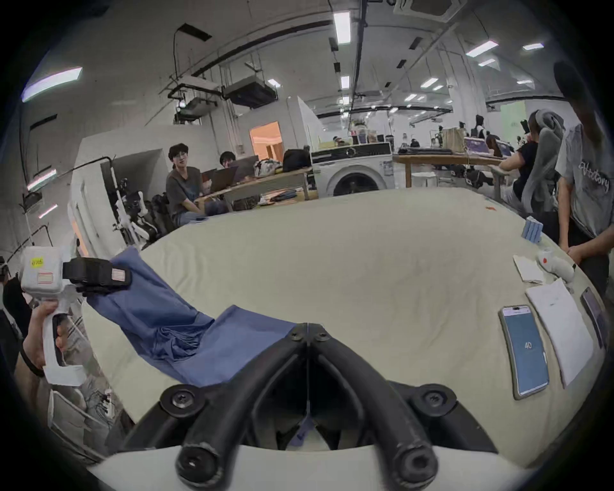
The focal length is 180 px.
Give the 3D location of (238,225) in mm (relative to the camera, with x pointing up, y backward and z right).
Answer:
(103, -868, -346)

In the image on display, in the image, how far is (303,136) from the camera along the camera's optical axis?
212.61 inches

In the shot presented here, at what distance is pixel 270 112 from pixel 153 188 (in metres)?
4.494

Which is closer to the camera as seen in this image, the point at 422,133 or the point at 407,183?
the point at 407,183

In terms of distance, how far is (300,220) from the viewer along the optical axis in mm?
729

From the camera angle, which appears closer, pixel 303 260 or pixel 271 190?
pixel 303 260

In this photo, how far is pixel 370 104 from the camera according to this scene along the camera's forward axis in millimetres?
5981

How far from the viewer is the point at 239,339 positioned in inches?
9.47

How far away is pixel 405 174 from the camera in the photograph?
1.172 m

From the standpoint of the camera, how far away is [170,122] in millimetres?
3820

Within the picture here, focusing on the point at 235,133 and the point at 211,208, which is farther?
the point at 235,133

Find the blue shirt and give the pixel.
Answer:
(186,331)

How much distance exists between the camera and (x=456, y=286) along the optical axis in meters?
0.242

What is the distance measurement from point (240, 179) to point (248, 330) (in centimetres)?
158.2

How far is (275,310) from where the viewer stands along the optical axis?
30.0cm

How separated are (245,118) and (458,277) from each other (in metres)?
7.167

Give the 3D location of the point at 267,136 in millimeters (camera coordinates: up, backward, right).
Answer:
(3837, -5528, -1381)

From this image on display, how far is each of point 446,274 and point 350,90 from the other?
28.488ft
